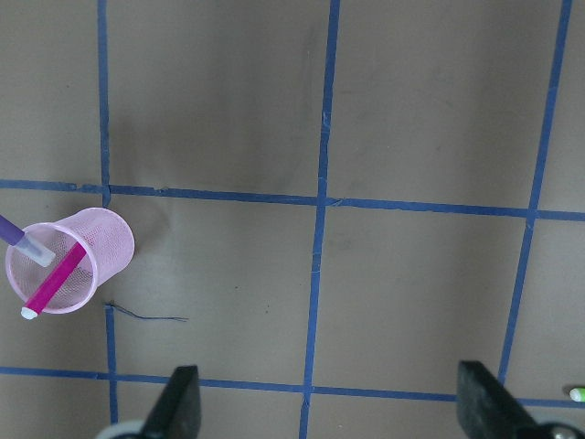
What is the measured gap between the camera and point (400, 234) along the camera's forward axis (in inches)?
19.25

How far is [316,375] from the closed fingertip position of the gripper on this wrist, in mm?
395

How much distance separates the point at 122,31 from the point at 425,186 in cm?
36.6

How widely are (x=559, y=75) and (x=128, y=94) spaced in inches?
18.17

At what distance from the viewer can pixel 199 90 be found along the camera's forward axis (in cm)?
45.9

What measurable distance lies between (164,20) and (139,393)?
446 millimetres

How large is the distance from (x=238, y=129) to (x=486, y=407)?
1.296ft

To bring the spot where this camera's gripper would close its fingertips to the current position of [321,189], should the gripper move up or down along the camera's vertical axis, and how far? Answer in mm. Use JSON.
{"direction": "up", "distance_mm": 91}

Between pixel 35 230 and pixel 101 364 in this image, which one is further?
pixel 101 364

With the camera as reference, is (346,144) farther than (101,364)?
No

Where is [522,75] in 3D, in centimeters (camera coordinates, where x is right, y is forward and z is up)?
(24.1, 44.8, 15.2)

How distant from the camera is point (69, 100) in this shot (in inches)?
18.29

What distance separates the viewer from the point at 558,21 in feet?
1.430

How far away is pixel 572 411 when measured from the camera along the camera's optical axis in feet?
1.748

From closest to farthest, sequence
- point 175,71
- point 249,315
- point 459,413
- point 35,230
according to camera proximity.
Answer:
1. point 459,413
2. point 35,230
3. point 175,71
4. point 249,315

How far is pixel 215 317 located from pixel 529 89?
437 millimetres

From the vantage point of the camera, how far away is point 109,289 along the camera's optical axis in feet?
1.679

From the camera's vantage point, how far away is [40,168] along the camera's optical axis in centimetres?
48.2

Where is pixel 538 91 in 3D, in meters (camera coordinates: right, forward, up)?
(0.260, 0.451, 0.136)

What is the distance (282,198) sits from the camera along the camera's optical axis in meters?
0.483

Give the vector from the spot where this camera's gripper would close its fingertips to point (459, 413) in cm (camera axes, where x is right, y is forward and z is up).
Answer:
(4.5, -1.5, -0.9)

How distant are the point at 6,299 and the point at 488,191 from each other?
0.586 metres

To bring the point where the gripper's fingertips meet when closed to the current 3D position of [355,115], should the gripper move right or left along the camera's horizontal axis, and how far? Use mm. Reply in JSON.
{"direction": "right", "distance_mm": 54}

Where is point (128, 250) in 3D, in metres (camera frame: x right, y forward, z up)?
(-0.186, 0.478, -0.034)

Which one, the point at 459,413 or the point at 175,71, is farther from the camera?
the point at 175,71

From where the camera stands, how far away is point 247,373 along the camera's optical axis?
53.2 cm

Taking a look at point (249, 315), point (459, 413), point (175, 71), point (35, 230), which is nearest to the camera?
point (459, 413)
